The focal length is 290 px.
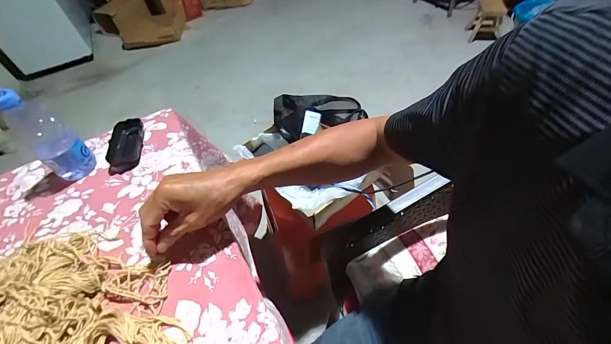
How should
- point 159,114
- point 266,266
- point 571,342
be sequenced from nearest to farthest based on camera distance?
1. point 571,342
2. point 159,114
3. point 266,266

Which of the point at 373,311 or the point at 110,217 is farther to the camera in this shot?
the point at 373,311

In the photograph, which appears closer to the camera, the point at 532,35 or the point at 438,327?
the point at 532,35

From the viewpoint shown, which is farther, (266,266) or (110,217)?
(266,266)

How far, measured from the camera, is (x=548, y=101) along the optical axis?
0.202 meters

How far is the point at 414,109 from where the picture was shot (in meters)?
0.361

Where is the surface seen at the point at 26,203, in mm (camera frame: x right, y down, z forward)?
(-467, 53, 480)

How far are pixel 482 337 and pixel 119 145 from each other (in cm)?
65.9

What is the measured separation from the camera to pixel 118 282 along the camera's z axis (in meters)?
0.364

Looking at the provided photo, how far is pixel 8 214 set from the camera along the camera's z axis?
47.1 cm

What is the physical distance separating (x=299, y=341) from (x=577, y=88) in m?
1.054

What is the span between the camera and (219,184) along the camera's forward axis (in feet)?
1.165

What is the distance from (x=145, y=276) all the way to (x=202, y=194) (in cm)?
14.1

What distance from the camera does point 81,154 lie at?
1.621 feet

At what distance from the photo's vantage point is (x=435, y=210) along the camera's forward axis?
592mm

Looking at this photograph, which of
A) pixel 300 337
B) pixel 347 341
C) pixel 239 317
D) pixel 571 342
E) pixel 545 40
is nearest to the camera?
pixel 571 342

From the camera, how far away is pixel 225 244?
39.8 centimetres

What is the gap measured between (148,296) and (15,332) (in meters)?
0.130

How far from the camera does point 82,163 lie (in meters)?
0.499

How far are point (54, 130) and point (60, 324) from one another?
309 mm

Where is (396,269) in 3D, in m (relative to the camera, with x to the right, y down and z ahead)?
(0.194, 0.209, 0.614)

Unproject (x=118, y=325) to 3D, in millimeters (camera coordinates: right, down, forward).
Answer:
(-217, 178, 332)
